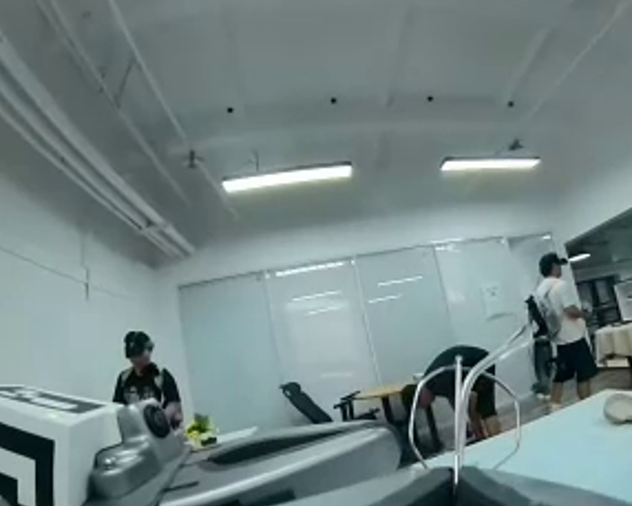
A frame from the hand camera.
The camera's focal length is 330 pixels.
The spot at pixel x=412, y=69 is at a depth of 3.12 metres.
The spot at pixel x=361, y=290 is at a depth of 4.06 metres.
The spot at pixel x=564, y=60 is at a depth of 2.71 metres.
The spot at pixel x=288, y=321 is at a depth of 3.99 metres.
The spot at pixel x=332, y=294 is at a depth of 4.07 metres.
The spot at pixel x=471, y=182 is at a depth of 4.39 metres.
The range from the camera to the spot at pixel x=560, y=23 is 2.30 metres.
